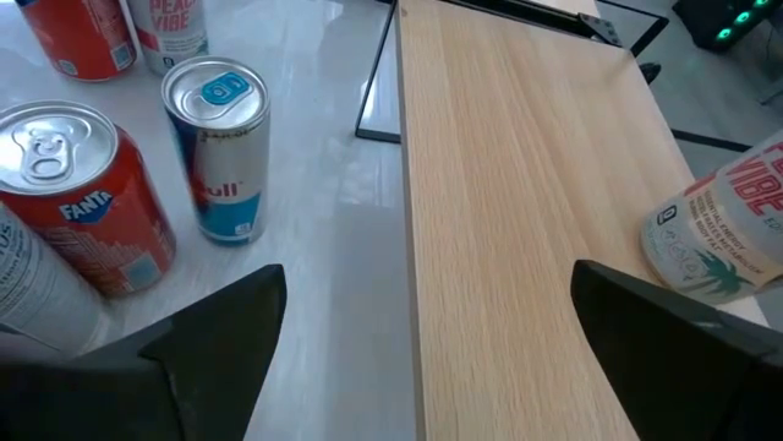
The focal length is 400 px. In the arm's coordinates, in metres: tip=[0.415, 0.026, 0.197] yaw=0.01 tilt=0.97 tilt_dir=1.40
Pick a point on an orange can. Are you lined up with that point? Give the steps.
Orange can: at (74, 195)
Going straight down, the gripper lands at: (334, 405)
Error right in the picture ≈ -0.137 m
Error up in the picture ≈ 0.061 m
Picture right, in the arm's axes = (cos(yaw), sin(yaw)) = (cos(0.01), sin(0.01)) = (1.000, 0.010)
Picture up, in the arm's axes = (-sin(yaw), cos(yaw)) = (-0.010, 1.000)
Move = error right × picture right + error up × picture up = -0.137 × (1.000, 0.010) + 0.061 × (-0.010, 1.000) = (-0.138, 0.060) m
Goal = tip + move = (0.415, 0.026) + (-0.138, 0.060) = (0.277, 0.086) m
Length of the move = √((-0.138)² + 0.060²) = 0.150 m
Lined up (within 0.02 m)? 0.150 ≥ 0.02, so no
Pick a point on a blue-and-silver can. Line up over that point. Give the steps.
Blue-and-silver can: at (220, 146)
Going straight down, the gripper lands at: (334, 405)
Error right in the picture ≈ -0.084 m
Error up in the picture ≈ 0.102 m
Picture right, in the arm's axes = (cos(yaw), sin(yaw)) = (cos(0.01), sin(0.01)) = (1.000, 0.010)
Picture up, in the arm's axes = (-sin(yaw), cos(yaw)) = (-0.010, 1.000)
Move = error right × picture right + error up × picture up = -0.084 × (1.000, 0.010) + 0.102 × (-0.010, 1.000) = (-0.085, 0.101) m
Goal = tip + move = (0.415, 0.026) + (-0.085, 0.101) = (0.330, 0.127) m
Length of the move = √((-0.085)² + 0.101²) = 0.132 m
Lined up already (within 0.02 m)? 0.132 ≥ 0.02, so no
